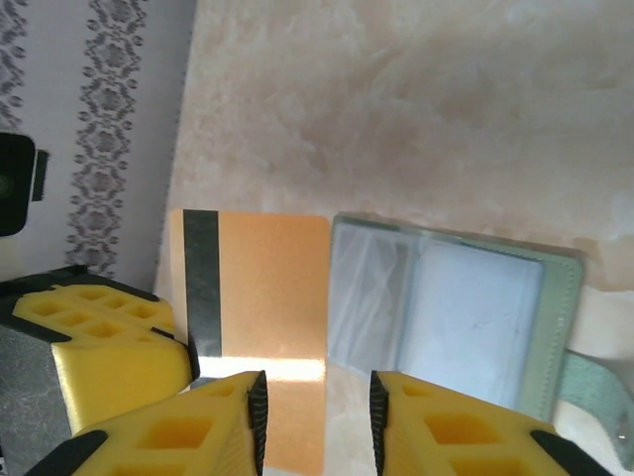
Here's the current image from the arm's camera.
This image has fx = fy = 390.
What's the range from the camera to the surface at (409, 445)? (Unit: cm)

approx. 6.2 cm

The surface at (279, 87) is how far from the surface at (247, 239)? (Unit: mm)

approx. 266 mm

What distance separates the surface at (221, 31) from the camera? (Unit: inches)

approx. 17.3 in

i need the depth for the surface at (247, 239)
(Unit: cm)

approx. 12.1 cm

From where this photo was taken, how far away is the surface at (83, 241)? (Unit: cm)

approx. 58.1 cm

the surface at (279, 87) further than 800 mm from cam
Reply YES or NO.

NO

